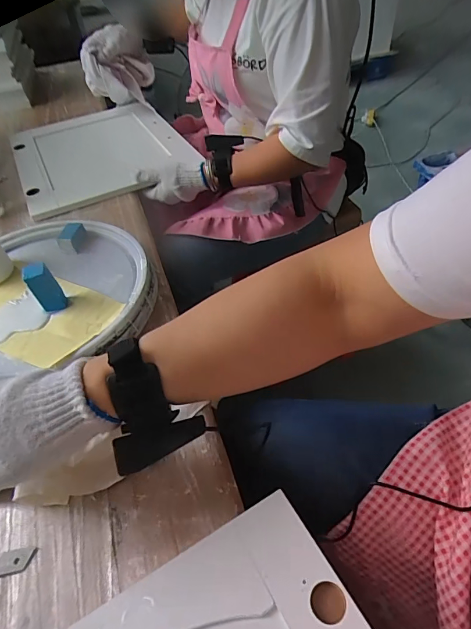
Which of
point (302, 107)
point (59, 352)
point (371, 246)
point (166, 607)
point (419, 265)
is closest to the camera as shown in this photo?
point (419, 265)

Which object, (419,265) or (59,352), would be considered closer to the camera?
(419,265)

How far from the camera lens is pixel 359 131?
7.787ft

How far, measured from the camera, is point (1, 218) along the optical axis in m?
0.713

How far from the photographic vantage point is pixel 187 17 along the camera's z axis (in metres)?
0.949

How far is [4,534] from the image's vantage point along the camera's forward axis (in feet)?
1.154

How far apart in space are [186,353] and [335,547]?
0.317 m

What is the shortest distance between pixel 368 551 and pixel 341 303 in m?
0.304

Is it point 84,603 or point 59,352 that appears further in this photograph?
point 59,352

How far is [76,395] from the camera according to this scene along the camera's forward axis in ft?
0.888

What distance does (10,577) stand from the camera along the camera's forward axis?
1.090 feet

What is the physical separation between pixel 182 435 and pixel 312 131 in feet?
1.785

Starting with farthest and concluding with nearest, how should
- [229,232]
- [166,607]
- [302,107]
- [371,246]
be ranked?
1. [229,232]
2. [302,107]
3. [166,607]
4. [371,246]

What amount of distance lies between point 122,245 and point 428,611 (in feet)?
1.903

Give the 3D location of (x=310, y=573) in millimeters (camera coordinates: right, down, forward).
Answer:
(58, 199, 307)

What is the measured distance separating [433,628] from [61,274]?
2.014 ft

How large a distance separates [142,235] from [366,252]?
450 millimetres

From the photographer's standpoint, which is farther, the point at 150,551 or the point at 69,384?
the point at 150,551

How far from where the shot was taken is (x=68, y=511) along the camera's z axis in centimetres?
36.4

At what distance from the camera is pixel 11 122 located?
41.16 inches

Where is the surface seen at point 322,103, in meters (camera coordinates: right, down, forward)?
(0.138, -0.336, 0.635)

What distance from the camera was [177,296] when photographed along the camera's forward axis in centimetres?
71.0

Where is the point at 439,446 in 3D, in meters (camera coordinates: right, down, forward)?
(0.214, 0.138, 0.418)
